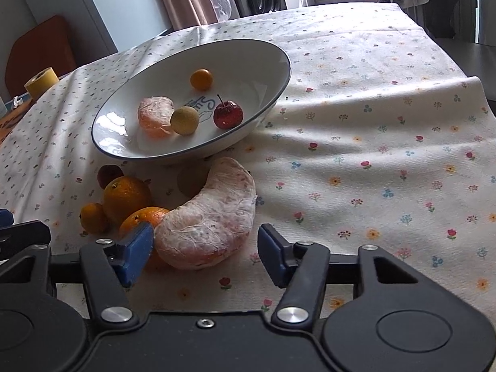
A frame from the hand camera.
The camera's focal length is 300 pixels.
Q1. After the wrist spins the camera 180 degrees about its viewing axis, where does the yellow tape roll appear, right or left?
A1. right

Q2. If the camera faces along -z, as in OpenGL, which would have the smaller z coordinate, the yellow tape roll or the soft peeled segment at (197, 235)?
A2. the yellow tape roll

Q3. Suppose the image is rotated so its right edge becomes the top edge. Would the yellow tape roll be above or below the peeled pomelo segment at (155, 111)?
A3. below

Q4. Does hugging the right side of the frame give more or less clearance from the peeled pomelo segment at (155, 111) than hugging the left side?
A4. more

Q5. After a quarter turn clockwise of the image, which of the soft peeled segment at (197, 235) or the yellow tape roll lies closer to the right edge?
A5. the yellow tape roll

